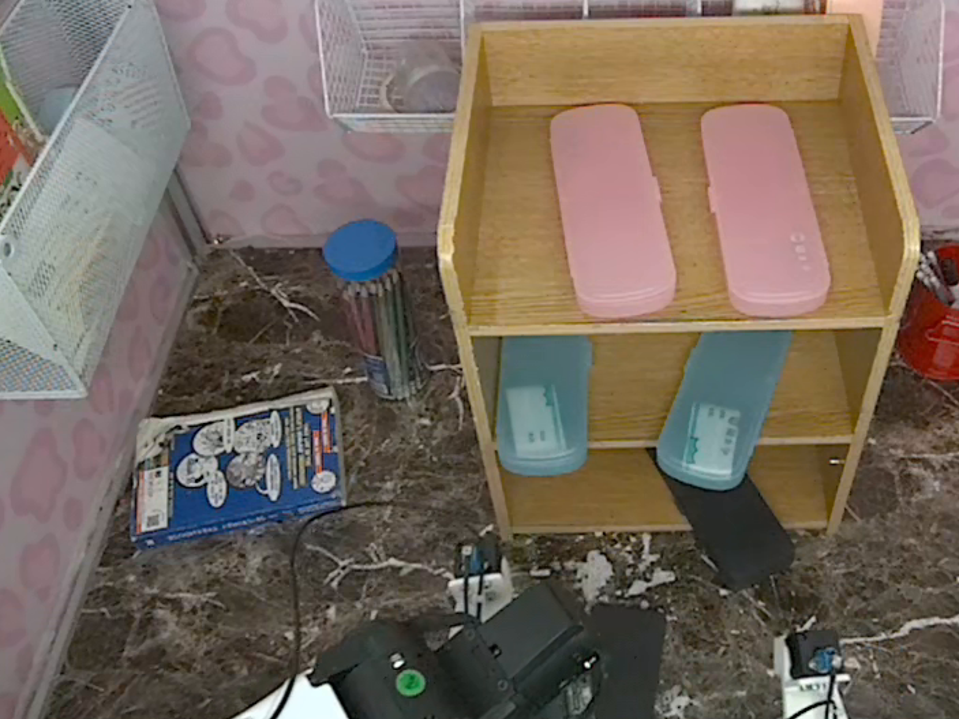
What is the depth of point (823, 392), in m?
0.884
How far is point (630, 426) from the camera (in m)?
0.859
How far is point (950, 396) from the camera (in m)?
1.086
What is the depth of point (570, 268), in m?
0.744
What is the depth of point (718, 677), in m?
0.891
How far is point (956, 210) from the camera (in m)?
1.260
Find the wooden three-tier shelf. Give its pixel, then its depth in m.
(680, 257), 0.777 m
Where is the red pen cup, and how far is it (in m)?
(950, 310), 1.033 m
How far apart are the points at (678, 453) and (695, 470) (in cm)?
1.8
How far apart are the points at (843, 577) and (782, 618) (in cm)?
7.4
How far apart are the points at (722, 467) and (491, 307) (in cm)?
22.6
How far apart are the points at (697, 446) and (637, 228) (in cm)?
18.6
